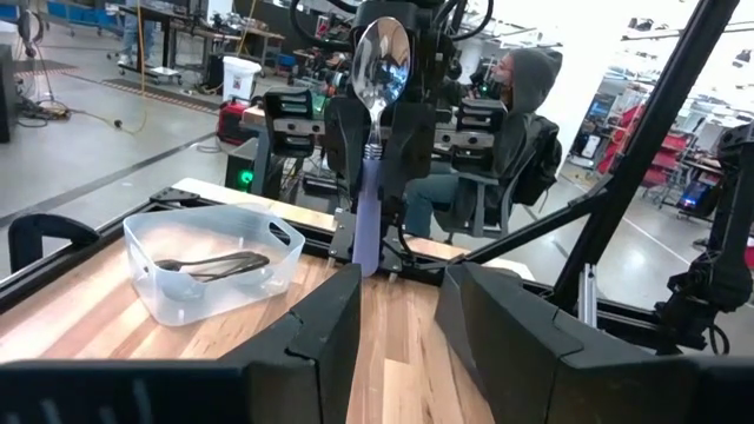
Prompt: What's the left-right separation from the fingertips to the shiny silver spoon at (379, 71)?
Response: Left by 1.0 cm.

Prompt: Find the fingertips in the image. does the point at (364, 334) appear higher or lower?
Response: Lower.

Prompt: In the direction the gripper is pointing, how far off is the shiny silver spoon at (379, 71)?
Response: 15.3 cm.

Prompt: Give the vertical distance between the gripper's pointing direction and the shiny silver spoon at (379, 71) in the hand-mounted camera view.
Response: Up by 5.8 cm.

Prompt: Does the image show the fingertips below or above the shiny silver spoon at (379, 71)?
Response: Below.

